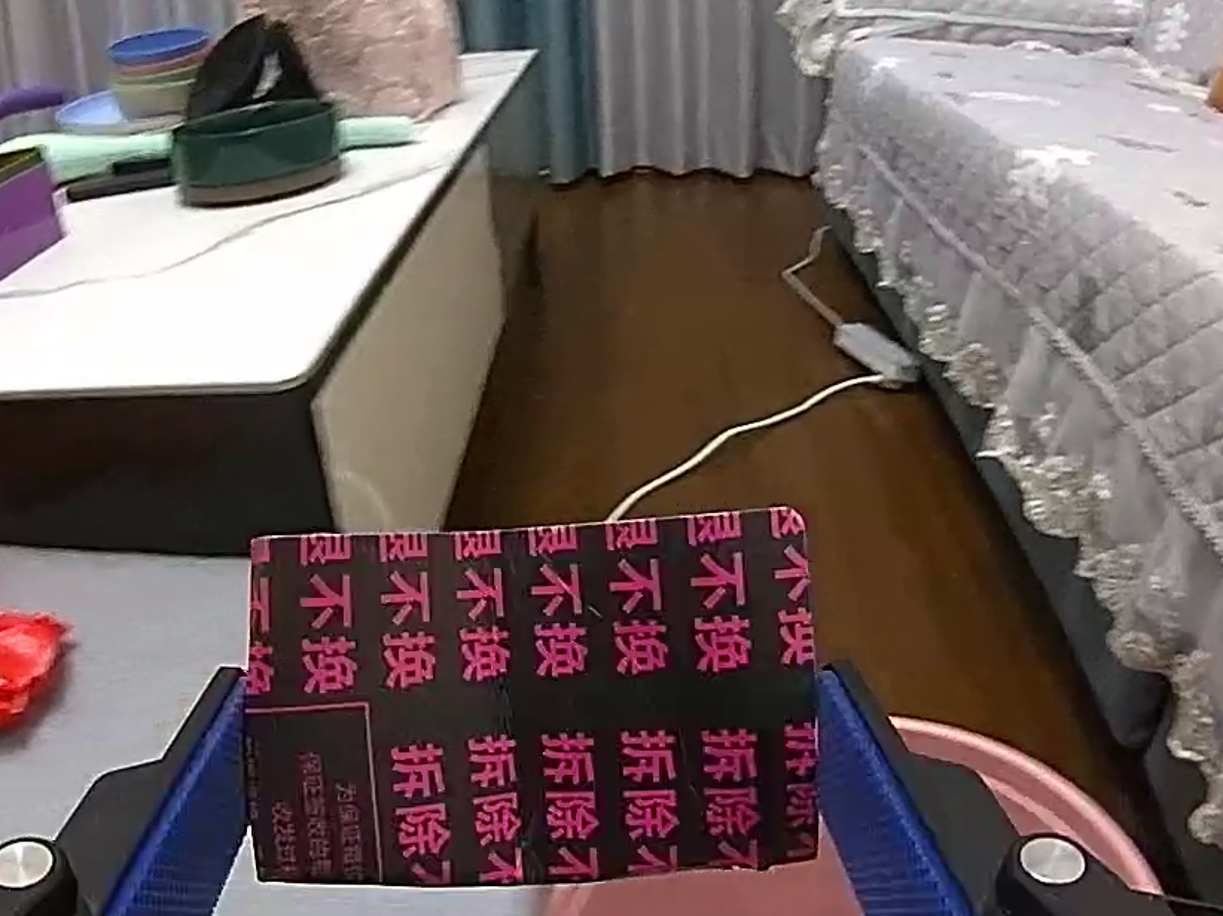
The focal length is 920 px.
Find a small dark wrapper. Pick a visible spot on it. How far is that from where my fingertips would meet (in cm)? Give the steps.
Where the fingertips would meet: pixel (541, 707), depth ≈ 12.9 cm
Small dark wrapper: pixel (514, 704), depth ≈ 11.3 cm
Forward = object depth - fingertip depth = 11.3 - 12.9 = -1.6 cm
Right of the fingertips ≈ -0.4 cm
Down from the fingertips ≈ -0.5 cm
Distance = √(forward² + right² + down²) = √((-1.6)² + (-0.4)² + (-0.5)²) = 1.7 cm
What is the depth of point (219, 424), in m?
0.41
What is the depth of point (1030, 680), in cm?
72.6
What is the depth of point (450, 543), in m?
0.12
